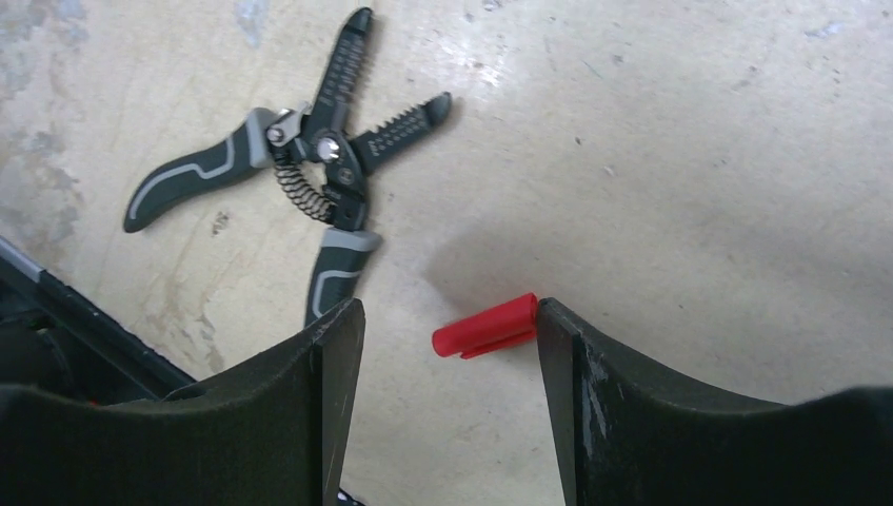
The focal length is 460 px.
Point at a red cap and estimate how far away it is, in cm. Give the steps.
Position in the image: (483, 327)
Edge pixels: (481, 312), (495, 350)
Size in pixels = √((495 - 481)² + (350 - 312)²) = 40 px
Actual size ≈ 1.5 cm
Distance from the camera = focal length · actual size / size in pixels = 460 · 1.5 / 40 = 17.2 cm
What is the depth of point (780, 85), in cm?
12.2
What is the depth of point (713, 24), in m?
0.125
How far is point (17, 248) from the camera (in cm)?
27.5
